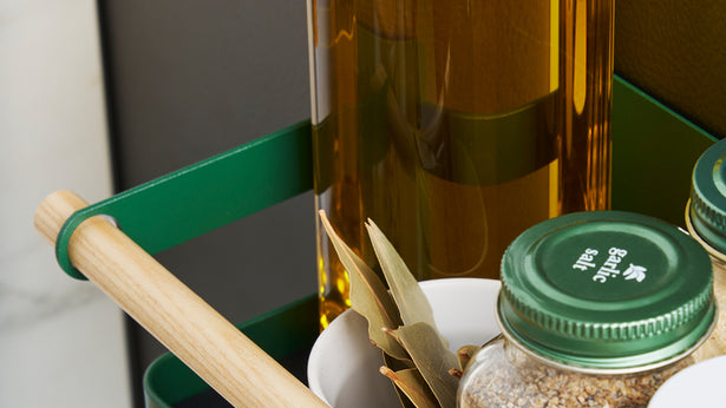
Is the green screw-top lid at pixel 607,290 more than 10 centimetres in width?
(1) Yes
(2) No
(2)
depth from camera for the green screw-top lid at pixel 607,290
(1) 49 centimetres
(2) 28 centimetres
(1)
